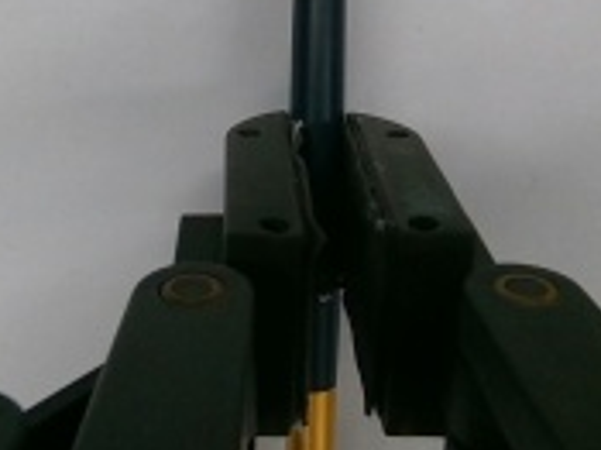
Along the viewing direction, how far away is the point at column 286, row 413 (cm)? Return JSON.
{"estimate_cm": 7.9}
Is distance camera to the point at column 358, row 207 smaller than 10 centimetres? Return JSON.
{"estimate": true}
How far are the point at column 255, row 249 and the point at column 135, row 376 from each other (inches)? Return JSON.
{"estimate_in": 0.8}
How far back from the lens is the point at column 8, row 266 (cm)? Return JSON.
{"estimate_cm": 12.1}
